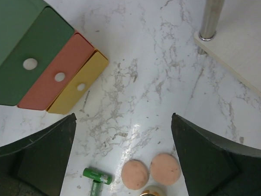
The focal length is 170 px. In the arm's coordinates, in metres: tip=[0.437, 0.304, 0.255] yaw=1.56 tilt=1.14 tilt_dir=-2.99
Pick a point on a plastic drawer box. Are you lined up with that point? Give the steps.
Plastic drawer box: pixel (43, 51)
Going straight down, the gripper lands at: (159, 130)
Error right in the image ≈ -0.164 m
Error up in the image ≈ 0.127 m
Image right, in the arm's axes = (cos(yaw), sin(yaw)) = (cos(1.56), sin(1.56)) = (0.011, 1.000)
Image up, in the arm's axes = (-sin(yaw), cos(yaw)) = (-1.000, 0.011)
Move = error right × image right + error up × image up = -0.164 × (0.011, 1.000) + 0.127 × (-1.000, 0.011) = (-0.129, -0.163) m
Goal = tip + move = (0.437, 0.304) + (-0.129, -0.163) = (0.308, 0.141) m
Length of the move = √((-0.129)² + (-0.163)²) = 0.208 m
Lined up (within 0.02 m)? 0.208 ≥ 0.02, so no
